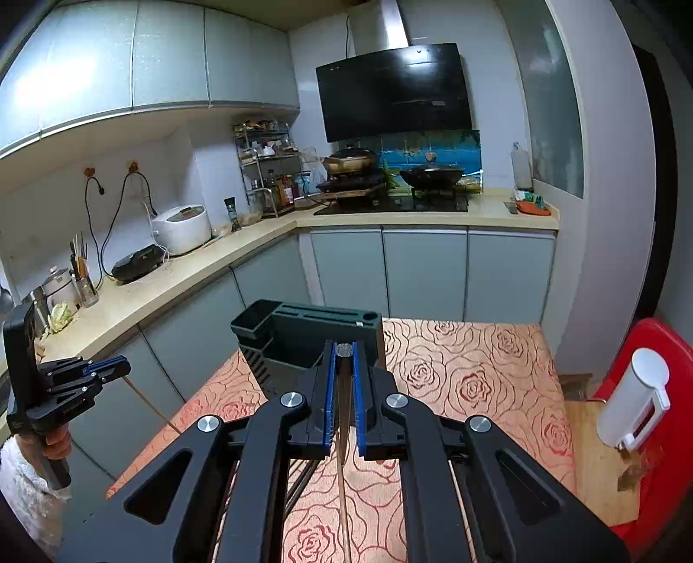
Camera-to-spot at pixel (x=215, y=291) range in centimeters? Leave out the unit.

89.6

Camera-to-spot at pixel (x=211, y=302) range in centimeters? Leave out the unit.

88.0

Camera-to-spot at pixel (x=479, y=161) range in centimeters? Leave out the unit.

125.6

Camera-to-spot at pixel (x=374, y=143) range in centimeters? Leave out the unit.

146.2

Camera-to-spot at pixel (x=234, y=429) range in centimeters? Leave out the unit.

7.0

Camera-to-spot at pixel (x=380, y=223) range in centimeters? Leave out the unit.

111.6

